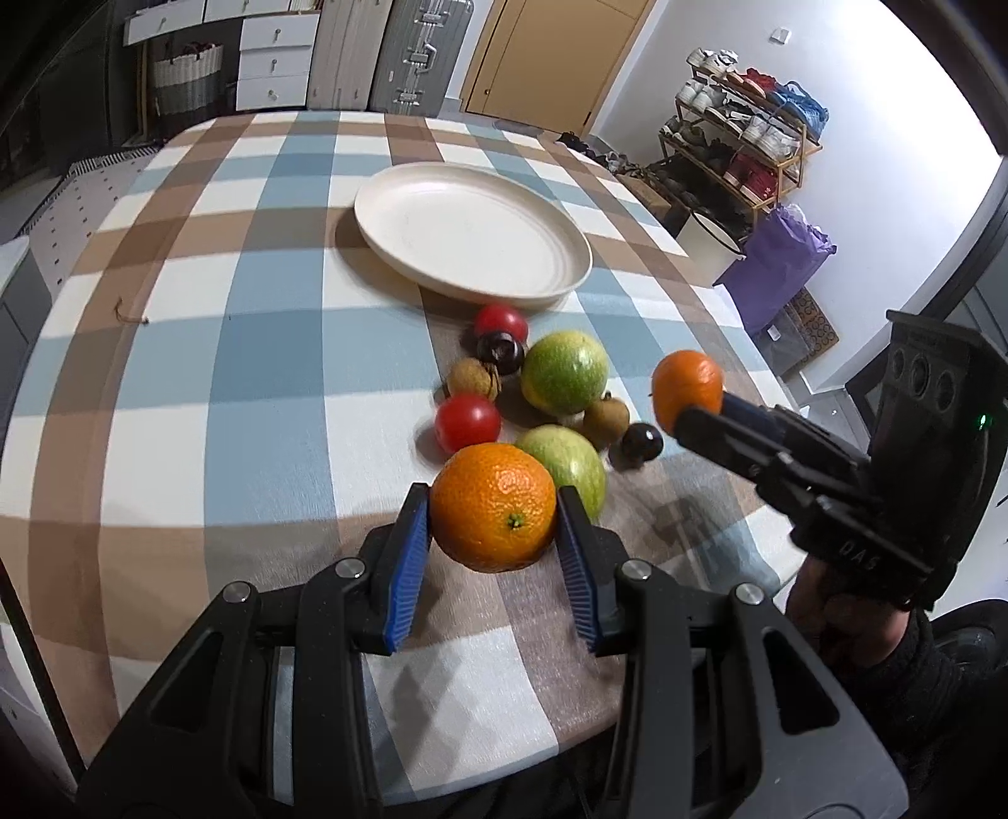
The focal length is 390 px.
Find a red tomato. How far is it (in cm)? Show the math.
Location: (467, 419)
Edges: (434, 430), (498, 411)
Span in the image = √((498 − 434)² + (430 − 411)²) = 67 px
Real span ≈ 3.6 cm
Distance = focal length × real span ÷ span in the image = 390 × 3.6 ÷ 67 = 21.0 cm
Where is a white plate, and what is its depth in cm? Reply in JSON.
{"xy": [470, 234], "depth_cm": 35.4}
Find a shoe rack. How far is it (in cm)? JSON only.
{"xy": [789, 172], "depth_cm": 118.2}
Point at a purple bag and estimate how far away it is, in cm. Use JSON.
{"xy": [785, 248], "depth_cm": 115.4}
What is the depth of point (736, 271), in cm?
138.8
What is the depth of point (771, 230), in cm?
119.6
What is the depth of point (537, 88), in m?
2.191
